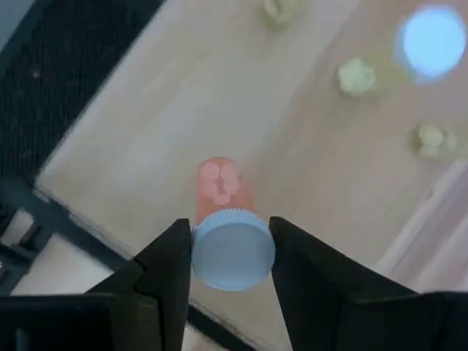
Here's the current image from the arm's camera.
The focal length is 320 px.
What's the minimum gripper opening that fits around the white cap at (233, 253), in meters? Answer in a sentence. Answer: The span of the white cap at (233, 253) from edge to edge is 0.024 meters.
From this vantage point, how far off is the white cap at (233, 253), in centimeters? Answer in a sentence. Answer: The distance between the lens and the white cap at (233, 253) is 9.3 centimeters.
